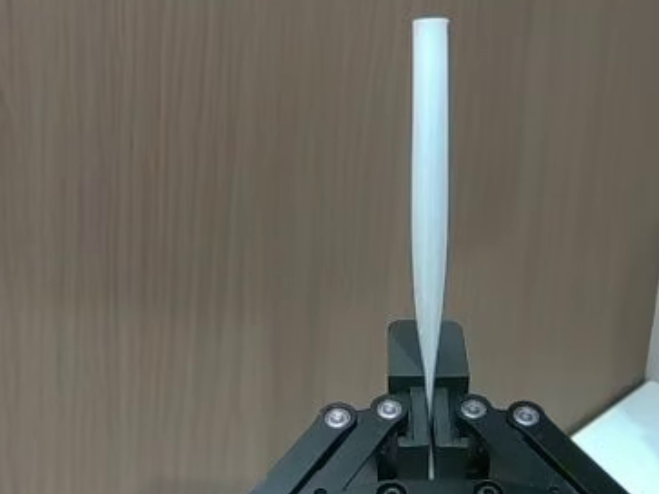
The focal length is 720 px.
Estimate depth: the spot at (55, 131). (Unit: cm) About 27.1 cm
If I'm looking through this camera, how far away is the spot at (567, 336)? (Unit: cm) About 61.5 cm
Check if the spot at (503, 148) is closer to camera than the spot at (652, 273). Yes
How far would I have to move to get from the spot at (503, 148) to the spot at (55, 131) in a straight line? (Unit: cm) About 30.4 cm
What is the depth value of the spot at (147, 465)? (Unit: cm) About 33.8 cm
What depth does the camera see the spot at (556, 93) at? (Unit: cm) About 51.1 cm
